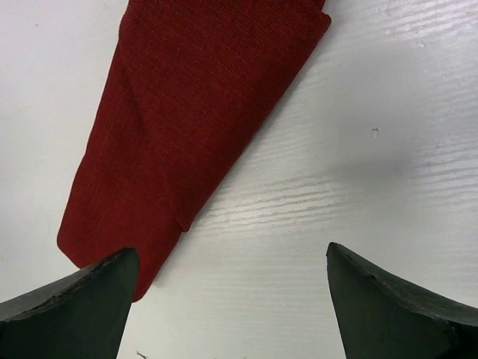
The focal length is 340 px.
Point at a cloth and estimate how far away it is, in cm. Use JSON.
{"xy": [202, 69], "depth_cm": 17.0}
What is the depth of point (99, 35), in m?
0.21
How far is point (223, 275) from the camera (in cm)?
25.1
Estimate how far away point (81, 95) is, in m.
0.24
